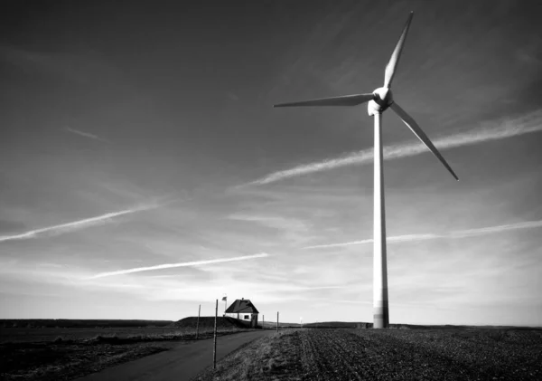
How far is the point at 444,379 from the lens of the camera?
1761 centimetres

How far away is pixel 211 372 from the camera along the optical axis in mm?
22312

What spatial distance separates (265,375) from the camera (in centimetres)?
1944

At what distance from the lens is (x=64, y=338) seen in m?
58.2

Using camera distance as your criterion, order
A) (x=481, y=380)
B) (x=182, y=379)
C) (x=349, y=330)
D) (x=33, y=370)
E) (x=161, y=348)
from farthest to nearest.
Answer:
(x=349, y=330), (x=161, y=348), (x=33, y=370), (x=182, y=379), (x=481, y=380)

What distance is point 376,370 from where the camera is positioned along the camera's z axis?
1944 cm

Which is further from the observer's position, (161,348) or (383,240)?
(383,240)

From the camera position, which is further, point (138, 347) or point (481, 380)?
point (138, 347)

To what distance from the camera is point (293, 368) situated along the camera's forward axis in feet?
68.2

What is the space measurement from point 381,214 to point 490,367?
91.4ft

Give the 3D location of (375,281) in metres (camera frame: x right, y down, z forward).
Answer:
(13.48, 11.79, 46.75)

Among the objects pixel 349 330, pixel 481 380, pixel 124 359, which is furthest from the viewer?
pixel 349 330

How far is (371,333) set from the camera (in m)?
37.9

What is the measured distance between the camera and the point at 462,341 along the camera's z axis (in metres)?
30.8

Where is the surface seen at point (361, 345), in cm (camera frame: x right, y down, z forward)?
(721, 1227, 2873)

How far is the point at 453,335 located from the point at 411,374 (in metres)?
20.5

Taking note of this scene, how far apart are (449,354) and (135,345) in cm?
3456

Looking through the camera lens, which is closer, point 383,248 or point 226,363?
point 226,363

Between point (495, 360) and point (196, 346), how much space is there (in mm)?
30019

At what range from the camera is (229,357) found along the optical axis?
28703mm

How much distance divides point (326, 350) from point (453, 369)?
9.38m

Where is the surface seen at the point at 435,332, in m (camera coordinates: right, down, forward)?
(17.66, 15.19, 38.75)

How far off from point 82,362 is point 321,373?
20795mm
